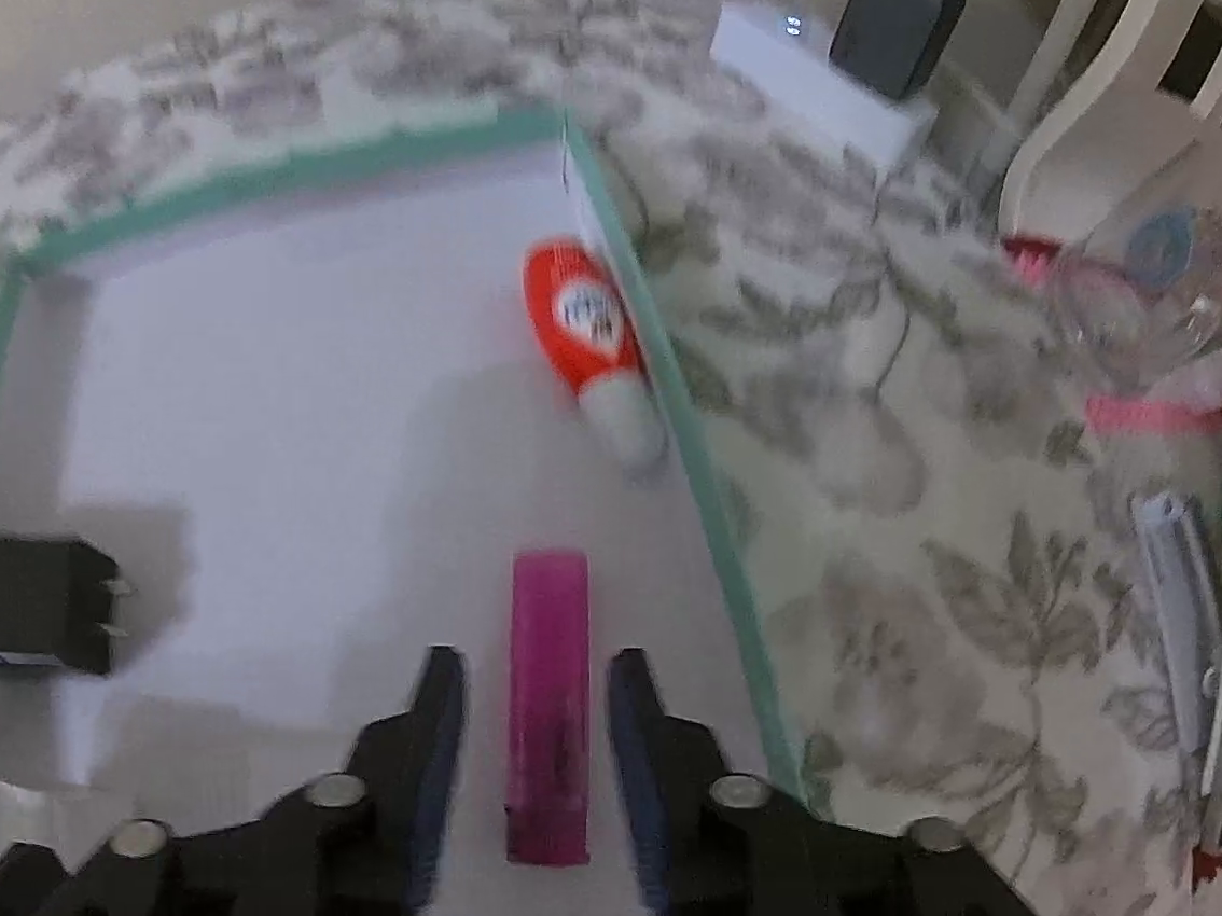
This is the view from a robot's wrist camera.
In a left-to-right scan of the image, is the black charger located at (28, 607) met before or after the midpoint?
before
On a centred gripper, which side is a bumper pad against the black charger located at (28, 607) least needed, left or right?
right
To swap the magenta stick located at (547, 704) and the dark adapter located at (896, 14), which way should someone at the camera slide the dark adapter located at (896, 14), right or left?
left
Which way, right or left in the image, would the magenta stick located at (547, 704) be shoved if the dark adapter located at (896, 14) were pushed straight into it?
left
